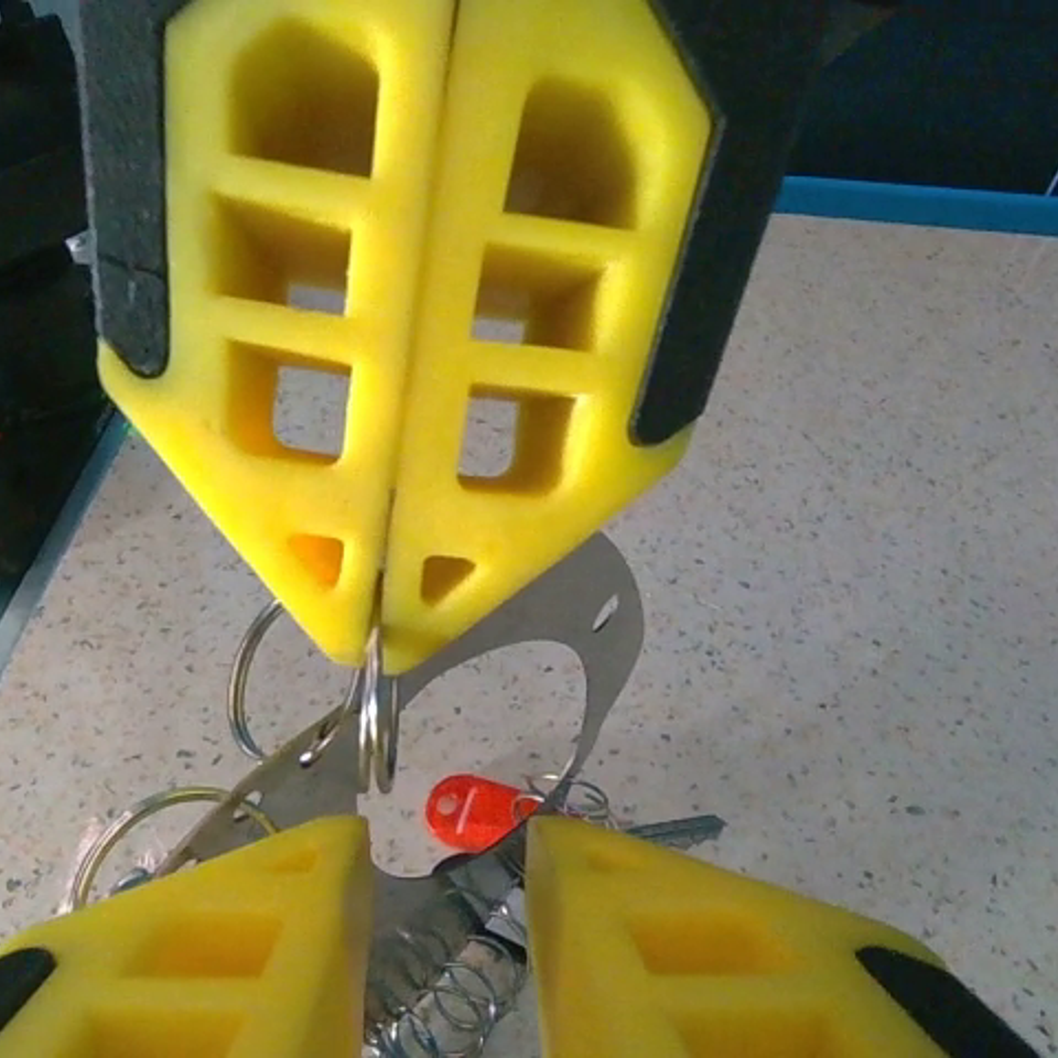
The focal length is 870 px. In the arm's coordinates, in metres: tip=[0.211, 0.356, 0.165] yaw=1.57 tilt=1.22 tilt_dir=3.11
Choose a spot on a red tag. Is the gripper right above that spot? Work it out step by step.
Red tag: at (472, 810)
Going straight down, the gripper lands: below the picture
Gap right in the picture ≈ 0.018 m
Gap up in the picture ≈ 0.077 m
Picture right, in the arm's axes = (cos(yaw), sin(yaw)) = (cos(1.57), sin(1.57)) = (0.001, 1.000)
Picture up, in the arm's axes = (-sin(yaw), cos(yaw)) = (-1.000, 0.001)
Move = gap right × picture right + gap up × picture up = 0.018 × (0.001, 1.000) + 0.077 × (-1.000, 0.001) = (-0.077, 0.018) m
Goal = tip + move = (0.211, 0.356) + (-0.077, 0.018) = (0.134, 0.374) m
Length of the move = √((-0.077)² + 0.018²) = 0.079 m
Lined up (within 0.02 m)? 0.079 ≥ 0.02, so no
